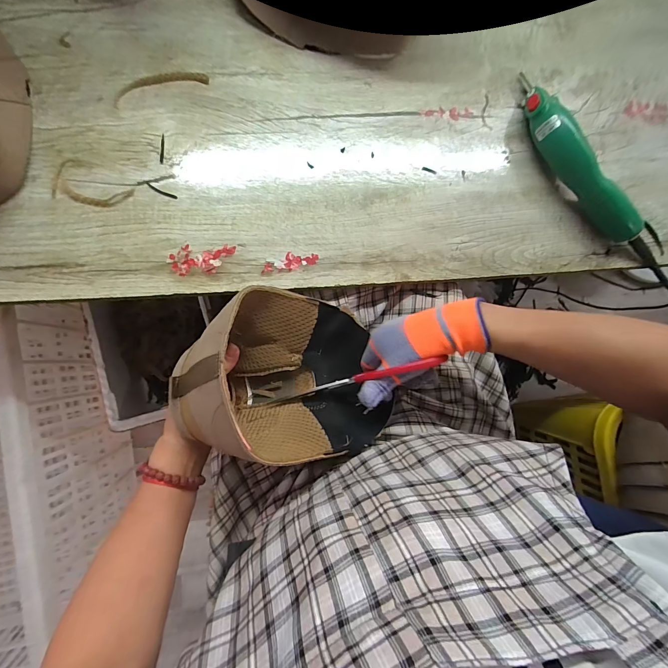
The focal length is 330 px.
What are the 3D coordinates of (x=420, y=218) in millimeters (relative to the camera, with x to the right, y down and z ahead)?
(109, -145, 417)

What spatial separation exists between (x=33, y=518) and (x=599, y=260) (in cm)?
84.5

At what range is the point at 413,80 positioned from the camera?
17.11 inches

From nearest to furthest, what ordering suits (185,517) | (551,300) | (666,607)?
(666,607)
(185,517)
(551,300)

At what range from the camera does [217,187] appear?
1.270ft

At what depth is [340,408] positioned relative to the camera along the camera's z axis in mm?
372

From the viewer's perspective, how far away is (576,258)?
1.425ft

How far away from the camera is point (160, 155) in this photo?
0.387 meters

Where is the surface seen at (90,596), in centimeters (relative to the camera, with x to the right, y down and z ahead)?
(-19.7, 21.2, 26.6)

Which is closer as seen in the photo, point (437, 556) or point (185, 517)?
point (437, 556)

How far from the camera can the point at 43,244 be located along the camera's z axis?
361 mm

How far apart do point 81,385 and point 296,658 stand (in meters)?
0.703

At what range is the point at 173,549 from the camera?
309mm

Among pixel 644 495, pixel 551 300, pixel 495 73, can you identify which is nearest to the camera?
pixel 495 73

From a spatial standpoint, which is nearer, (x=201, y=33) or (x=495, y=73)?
(x=201, y=33)

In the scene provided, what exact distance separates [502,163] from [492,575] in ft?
1.505

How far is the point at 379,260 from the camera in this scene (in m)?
0.402

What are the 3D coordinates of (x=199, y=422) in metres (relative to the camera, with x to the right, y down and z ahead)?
(-0.117, 0.077, 0.289)

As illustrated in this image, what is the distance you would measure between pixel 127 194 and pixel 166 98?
12.7cm

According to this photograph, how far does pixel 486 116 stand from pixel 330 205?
25.0 centimetres

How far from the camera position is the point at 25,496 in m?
0.450

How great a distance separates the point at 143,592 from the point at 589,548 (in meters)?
0.332

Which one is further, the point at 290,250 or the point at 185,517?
the point at 290,250
